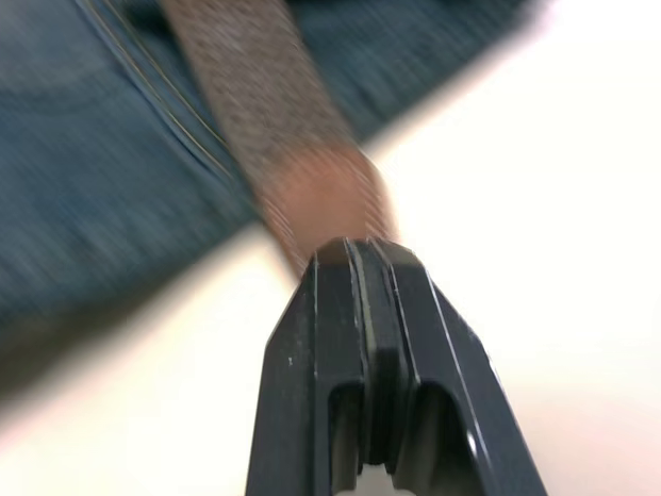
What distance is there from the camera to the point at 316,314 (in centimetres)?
6.3

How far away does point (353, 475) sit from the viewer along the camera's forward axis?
66 millimetres

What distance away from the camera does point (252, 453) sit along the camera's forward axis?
0.05m

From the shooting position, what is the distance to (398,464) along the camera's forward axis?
65mm

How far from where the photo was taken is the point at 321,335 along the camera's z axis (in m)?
0.06

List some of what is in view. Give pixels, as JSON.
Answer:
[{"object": "braided belt", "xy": [321, 200]}]

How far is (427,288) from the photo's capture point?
0.226 ft

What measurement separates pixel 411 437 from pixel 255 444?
2.3 centimetres

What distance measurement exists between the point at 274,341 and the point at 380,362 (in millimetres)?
16

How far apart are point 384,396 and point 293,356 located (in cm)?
1.4

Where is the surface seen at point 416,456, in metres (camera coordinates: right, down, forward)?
(0.013, 0.031, 0.062)

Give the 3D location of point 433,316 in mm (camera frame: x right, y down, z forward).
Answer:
(16, 11, 65)

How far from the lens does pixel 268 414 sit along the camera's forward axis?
0.179ft

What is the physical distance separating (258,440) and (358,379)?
0.01 meters

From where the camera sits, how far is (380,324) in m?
0.06
